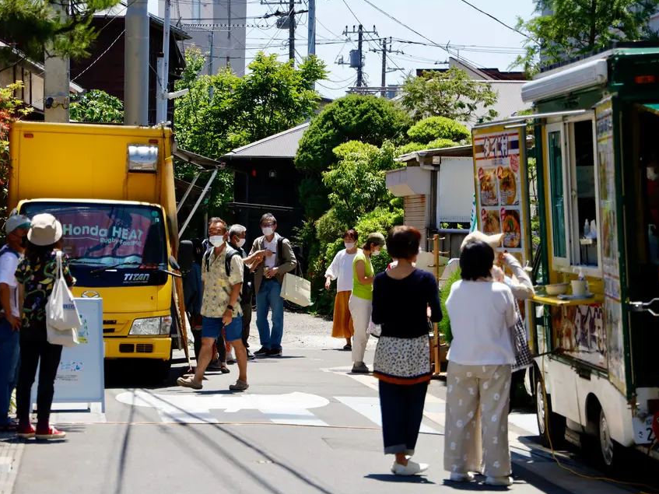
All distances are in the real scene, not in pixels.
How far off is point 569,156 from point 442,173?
12.7m

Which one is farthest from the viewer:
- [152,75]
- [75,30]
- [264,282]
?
[152,75]

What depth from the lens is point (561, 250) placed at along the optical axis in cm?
868

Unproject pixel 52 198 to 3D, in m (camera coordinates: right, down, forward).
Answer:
(-3.24, -0.56, 12.69)

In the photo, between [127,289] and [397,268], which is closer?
[397,268]

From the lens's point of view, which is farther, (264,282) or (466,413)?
(264,282)

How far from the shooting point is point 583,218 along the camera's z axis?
840 cm

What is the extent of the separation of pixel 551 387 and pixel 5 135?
1014 cm

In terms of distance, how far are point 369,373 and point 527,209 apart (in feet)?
17.0

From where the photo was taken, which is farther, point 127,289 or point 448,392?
point 127,289

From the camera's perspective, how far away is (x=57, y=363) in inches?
338

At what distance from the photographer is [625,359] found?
6.88m

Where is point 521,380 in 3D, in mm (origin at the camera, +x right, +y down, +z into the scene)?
(2017, 1404, 11457)

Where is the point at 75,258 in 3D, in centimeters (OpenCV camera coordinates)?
(-283, 13, 1210)

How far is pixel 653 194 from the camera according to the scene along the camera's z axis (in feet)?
24.4

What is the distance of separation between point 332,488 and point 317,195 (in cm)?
2474

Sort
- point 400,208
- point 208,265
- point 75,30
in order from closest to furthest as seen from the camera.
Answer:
1. point 75,30
2. point 208,265
3. point 400,208

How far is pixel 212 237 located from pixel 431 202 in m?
10.1

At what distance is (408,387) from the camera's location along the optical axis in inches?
307

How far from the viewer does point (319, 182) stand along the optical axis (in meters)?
33.2

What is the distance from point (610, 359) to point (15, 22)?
5.60 m

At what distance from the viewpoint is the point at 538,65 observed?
1960 centimetres

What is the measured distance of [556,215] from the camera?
28.6ft
